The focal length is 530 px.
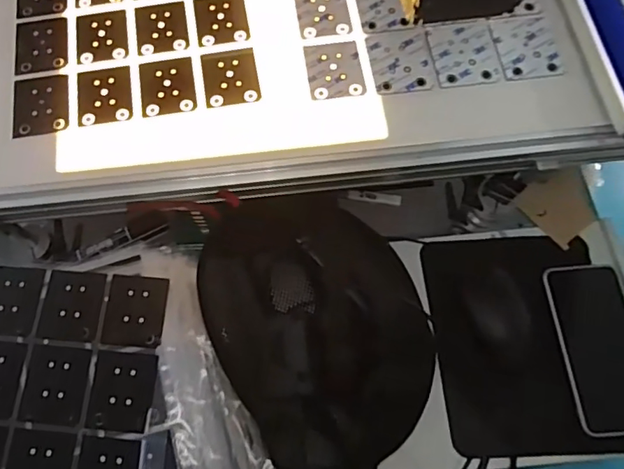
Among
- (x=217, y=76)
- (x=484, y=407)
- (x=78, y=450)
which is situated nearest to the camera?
(x=78, y=450)

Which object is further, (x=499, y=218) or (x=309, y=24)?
(x=499, y=218)

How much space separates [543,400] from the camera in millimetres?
578

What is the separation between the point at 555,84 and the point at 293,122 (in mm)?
243

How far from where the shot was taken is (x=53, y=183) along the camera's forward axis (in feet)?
1.48

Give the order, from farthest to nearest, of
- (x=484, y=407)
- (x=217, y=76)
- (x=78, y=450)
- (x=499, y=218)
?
(x=499, y=218), (x=484, y=407), (x=217, y=76), (x=78, y=450)

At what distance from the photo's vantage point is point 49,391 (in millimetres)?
451

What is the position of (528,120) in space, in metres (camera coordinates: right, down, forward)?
(0.193, -0.105, 0.507)

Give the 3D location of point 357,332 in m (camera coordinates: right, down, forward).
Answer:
(0.040, 0.091, 0.514)

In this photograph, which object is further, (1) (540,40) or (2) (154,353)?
(1) (540,40)

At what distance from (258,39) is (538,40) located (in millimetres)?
266

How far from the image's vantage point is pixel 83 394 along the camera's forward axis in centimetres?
45.5

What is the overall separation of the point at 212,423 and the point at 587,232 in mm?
457

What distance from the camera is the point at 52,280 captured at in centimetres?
48.5

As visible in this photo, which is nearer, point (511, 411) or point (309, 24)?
point (309, 24)

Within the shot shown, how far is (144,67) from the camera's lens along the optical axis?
489 millimetres

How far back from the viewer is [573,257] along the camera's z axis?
2.066 ft

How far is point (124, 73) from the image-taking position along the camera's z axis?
487mm

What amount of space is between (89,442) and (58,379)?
0.201 feet

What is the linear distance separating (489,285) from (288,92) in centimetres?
30.3

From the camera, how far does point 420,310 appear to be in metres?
0.58

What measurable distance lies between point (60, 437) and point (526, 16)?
582 mm

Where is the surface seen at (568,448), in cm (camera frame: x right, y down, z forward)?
(24.2, 20.4, 56.7)
